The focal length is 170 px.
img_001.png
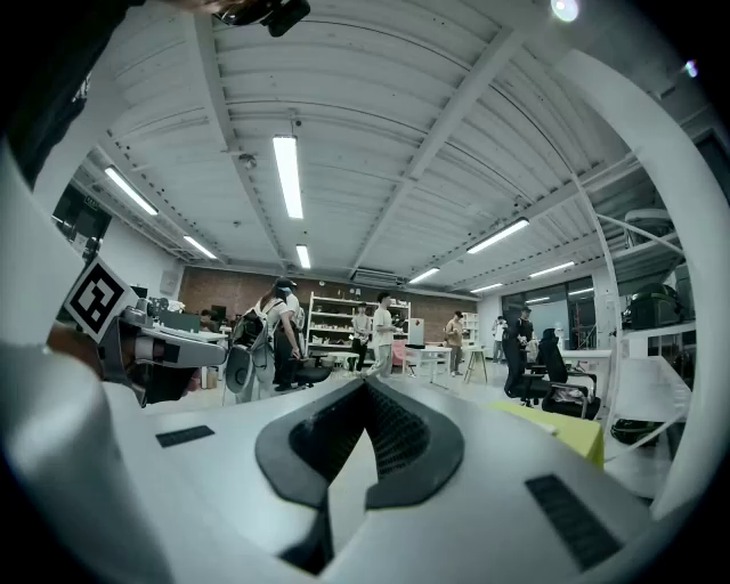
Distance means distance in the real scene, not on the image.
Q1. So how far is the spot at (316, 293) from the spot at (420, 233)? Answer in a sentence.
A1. The segment joining the spot at (316, 293) and the spot at (420, 233) has a length of 319 centimeters.

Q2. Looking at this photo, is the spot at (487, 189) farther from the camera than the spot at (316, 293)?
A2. No.

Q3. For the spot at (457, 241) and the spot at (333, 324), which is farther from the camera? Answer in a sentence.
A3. Ranking the spot at (457, 241) and the spot at (333, 324) by depth, the farther comes out as the spot at (333, 324).

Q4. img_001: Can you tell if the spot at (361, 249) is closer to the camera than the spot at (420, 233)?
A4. No.

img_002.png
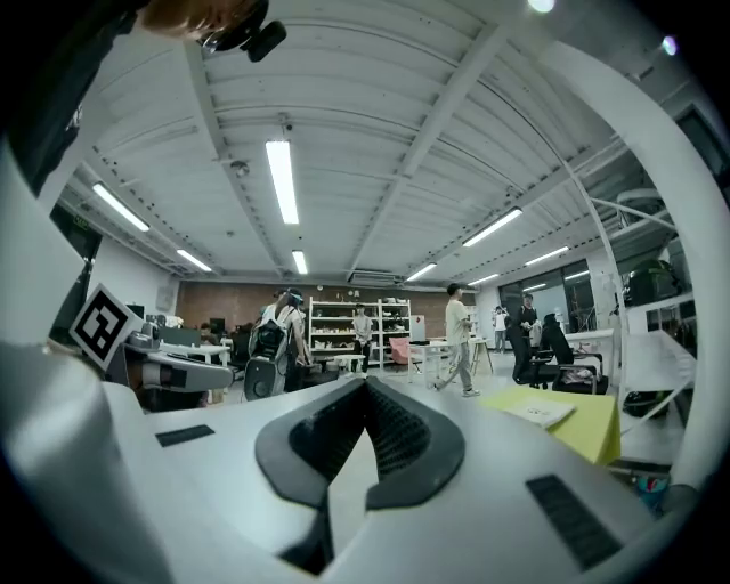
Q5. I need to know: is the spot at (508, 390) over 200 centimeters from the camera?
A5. No.

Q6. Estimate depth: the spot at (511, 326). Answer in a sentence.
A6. The spot at (511, 326) sits 175 centimeters from the camera.

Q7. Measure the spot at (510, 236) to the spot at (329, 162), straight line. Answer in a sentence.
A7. From the spot at (510, 236) to the spot at (329, 162) it is 387 centimeters.

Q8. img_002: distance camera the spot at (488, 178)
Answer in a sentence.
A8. The spot at (488, 178) has a depth from the camera of 174 centimeters.

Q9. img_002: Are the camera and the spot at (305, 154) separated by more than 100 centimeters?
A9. Yes.

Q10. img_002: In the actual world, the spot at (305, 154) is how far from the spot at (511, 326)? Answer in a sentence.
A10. Taking depth into account, the spot at (305, 154) and the spot at (511, 326) are 312 centimeters apart.

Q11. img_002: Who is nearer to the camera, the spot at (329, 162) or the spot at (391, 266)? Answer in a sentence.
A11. Comparing how far the spot at (329, 162) and the spot at (391, 266) are from the camera, the nearer is the spot at (329, 162).

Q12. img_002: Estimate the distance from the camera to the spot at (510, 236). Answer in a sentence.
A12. The estimated depth of the spot at (510, 236) from the camera is 307 centimeters.

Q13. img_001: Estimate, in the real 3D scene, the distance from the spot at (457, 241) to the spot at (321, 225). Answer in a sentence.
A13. The spot at (457, 241) and the spot at (321, 225) sit about 271 centimeters from each other.

